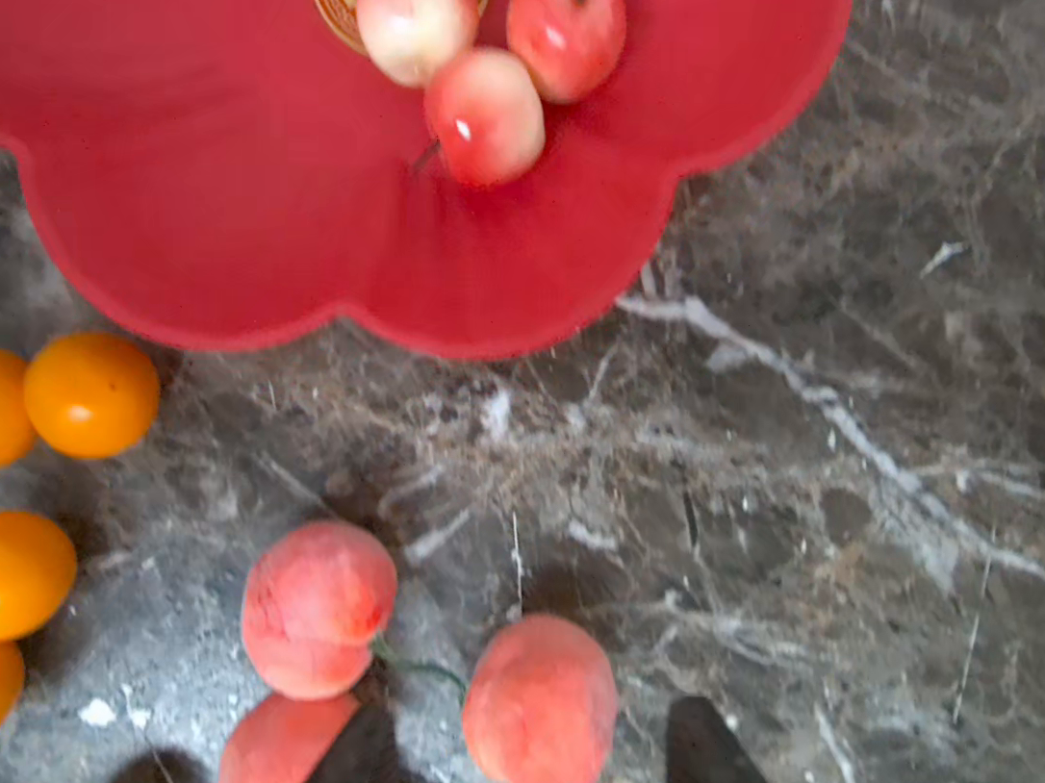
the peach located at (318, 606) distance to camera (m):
0.163
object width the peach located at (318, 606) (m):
0.036
